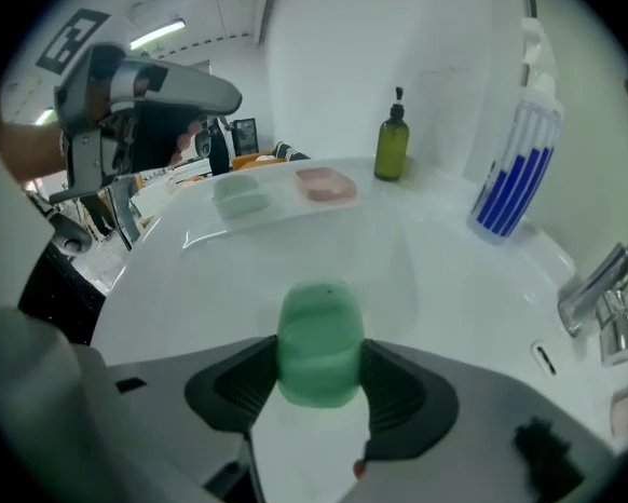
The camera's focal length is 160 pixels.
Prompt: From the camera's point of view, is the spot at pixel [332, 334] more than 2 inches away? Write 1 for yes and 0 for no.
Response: 1

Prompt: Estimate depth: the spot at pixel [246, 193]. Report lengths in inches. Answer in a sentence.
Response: The spot at pixel [246, 193] sits about 9.2 inches away.

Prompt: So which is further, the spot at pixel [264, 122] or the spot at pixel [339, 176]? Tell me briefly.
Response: The spot at pixel [264, 122], I'd say.

